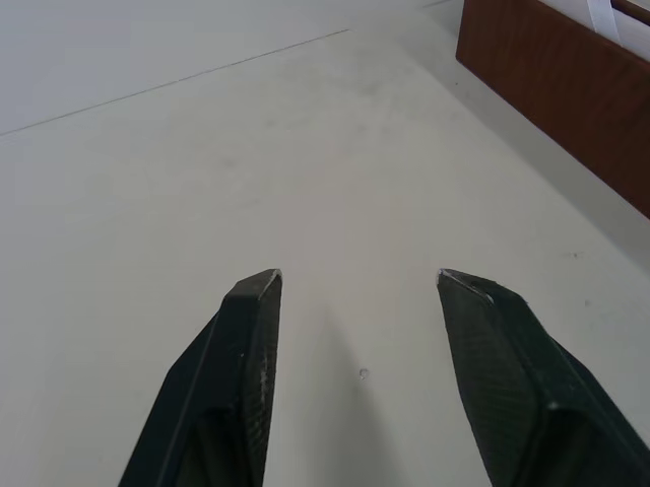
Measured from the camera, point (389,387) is 13.5 centimeters away.
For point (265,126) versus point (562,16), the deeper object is point (265,126).
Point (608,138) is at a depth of 16.8 centimeters.
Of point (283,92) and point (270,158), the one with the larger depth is point (283,92).
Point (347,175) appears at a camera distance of 19.8 centimeters.
